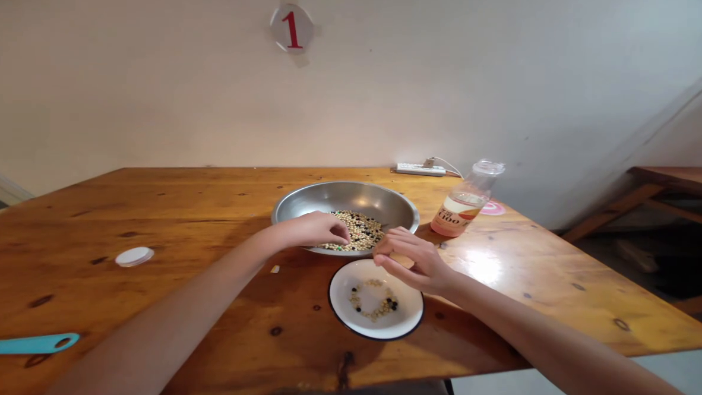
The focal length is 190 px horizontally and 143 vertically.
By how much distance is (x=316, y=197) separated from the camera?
387 mm

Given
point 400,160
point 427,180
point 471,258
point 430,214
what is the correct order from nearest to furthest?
point 471,258, point 430,214, point 427,180, point 400,160

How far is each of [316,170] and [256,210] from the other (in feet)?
1.039

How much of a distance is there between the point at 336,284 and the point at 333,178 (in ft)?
1.482

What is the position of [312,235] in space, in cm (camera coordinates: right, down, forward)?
(-4.9, 6.4, 23.0)

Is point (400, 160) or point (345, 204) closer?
point (345, 204)

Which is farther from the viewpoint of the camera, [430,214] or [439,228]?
[430,214]

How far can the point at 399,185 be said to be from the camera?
1.962ft

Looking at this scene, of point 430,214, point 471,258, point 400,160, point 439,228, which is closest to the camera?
point 471,258

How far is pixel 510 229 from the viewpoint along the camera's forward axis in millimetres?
411

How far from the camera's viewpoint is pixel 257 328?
0.208 m

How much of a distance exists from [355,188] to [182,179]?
21.89 inches

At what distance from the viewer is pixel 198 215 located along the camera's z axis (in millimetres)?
402

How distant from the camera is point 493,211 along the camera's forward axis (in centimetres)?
47.4

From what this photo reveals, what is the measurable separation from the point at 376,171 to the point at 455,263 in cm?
48.3

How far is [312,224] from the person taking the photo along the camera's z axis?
0.786 ft

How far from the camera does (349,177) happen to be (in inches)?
24.72

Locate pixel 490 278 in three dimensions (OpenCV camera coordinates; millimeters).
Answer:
(221, 172, 293)

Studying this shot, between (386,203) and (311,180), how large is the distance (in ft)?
1.010

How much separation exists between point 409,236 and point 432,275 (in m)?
0.058

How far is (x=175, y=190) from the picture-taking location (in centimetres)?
49.7

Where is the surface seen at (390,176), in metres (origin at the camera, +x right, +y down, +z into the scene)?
(0.138, -0.099, 0.662)

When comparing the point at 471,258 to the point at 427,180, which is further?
the point at 427,180
